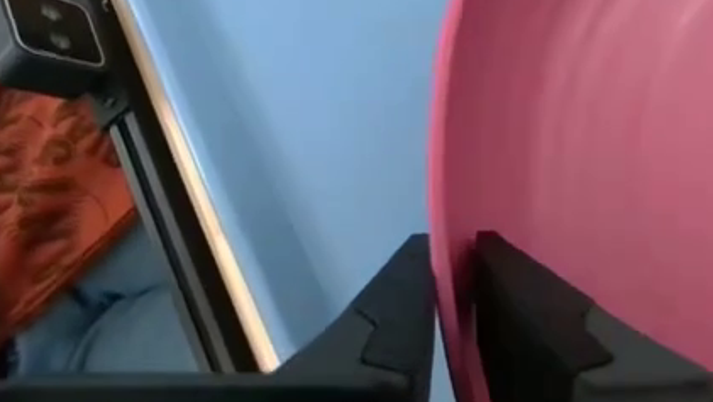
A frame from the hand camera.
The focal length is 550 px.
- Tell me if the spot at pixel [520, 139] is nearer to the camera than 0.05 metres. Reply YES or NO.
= NO
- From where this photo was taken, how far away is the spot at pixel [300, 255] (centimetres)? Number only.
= 24.9
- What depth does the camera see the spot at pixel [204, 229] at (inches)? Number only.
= 11.4
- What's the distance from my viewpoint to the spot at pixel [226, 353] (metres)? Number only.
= 0.275
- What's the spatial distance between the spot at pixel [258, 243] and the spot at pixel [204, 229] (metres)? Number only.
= 0.058
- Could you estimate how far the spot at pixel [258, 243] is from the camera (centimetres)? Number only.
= 24.4
